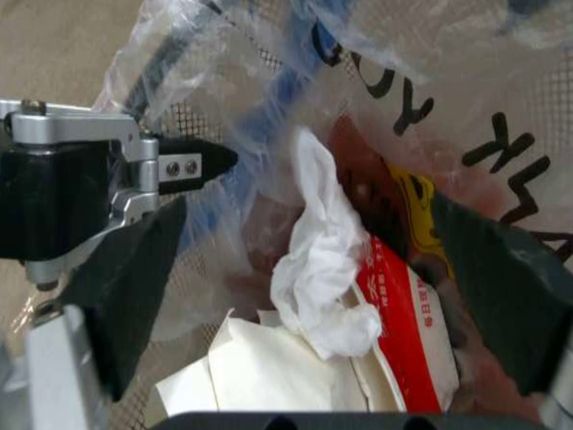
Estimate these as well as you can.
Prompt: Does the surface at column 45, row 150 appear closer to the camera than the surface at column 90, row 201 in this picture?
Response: yes

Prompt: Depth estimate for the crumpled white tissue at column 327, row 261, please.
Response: about 0.216 metres

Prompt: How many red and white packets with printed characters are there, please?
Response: Just one.

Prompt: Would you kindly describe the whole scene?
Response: The camera looks down into what appears to be a mesh bin lined with a see-through plastic bag that has black lettering on it. Inside are crumpled white tissue, off-white folded paper-like material, a red and white packet and something yellow and black. Black and silver gripper parts reach in from the edges of the view.

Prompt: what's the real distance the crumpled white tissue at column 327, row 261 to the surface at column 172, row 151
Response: about 0.114 metres

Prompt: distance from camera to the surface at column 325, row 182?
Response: about 0.209 metres

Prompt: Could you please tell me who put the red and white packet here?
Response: I can't tell from the photo who put it there.

